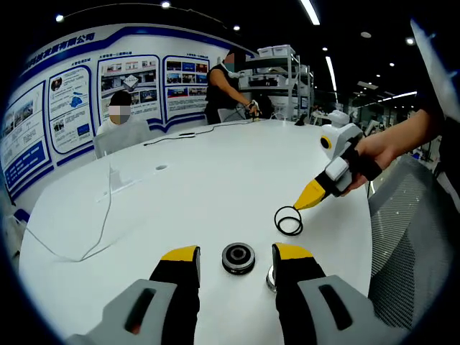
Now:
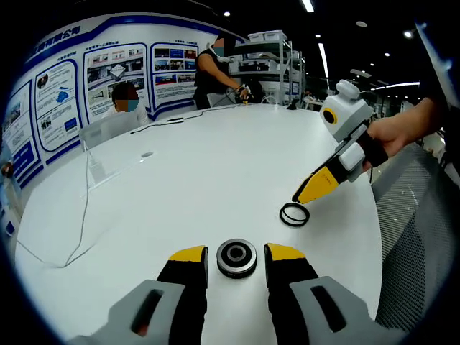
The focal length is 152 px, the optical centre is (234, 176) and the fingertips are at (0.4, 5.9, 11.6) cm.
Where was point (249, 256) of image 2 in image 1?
[248, 257]
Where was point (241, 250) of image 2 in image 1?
[242, 252]
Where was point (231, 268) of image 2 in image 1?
[234, 265]
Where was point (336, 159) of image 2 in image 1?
[323, 172]
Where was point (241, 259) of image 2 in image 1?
[242, 258]
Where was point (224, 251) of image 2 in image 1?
[228, 252]
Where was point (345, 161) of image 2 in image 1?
[329, 172]
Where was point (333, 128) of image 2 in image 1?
[328, 150]
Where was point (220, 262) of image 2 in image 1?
[224, 261]
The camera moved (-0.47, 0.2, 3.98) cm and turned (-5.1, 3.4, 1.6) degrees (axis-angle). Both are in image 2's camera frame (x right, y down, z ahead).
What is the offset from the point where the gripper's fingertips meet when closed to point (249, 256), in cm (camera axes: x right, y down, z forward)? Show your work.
Same point in image 1: (248, 257)
Lens distortion: small
Corrected for the turn = (248, 257) rotated by (5.1, -3.4, -1.6) degrees = (241, 240)
Disparity in y = 240 - 256 = -16 px
Pixels from centre = 240 - 176 = 64 px
Depth = (focal length × move down - pixels from centre × move ahead) / disparity = (152 × 0.2 - 64 × 3.98) / (-16) = (30.4 - 254.72) / (-16) = -224.32 / (-16) = 14.0 cm
Right of the camera ≈ 1.6 cm
Down from the camera ≈ 8.3 cm
From the fingertips = (right, down, depth) - fingertips = (1.6, 8.3, 14.0) - (0.4, 5.9, 11.6) = (1.2, 2.4, 2.4) cm
Is that point where the fingertips would close? no
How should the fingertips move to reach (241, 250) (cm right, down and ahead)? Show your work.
Same point in image 1: (242, 252)
Lens distortion: small
Corrected for the turn = (242, 252) rotated by (5.1, -3.4, -1.6) degrees = (235, 236)
Disparity in y = 236 - 250 = -14 px
Pixels from centre = 236 - 176 = 60 px
Depth = (focal length × move down - pixels from centre × move ahead) / disparity = (152 × 0.2 - 60 × 3.98) / (-14) = (30.4 - 238.8) / (-14) = -208.4 / (-14) = 14.9 cm
Right of the camera ≈ 0.7 cm
Down from the camera ≈ 8.0 cm
From the fingertips = (right, down, depth) - fingertips = (0.7, 8.0, 14.9) - (0.4, 5.9, 11.6) = (0.3, 2.1, 3.3) cm
Is that point where the fingertips would close? no
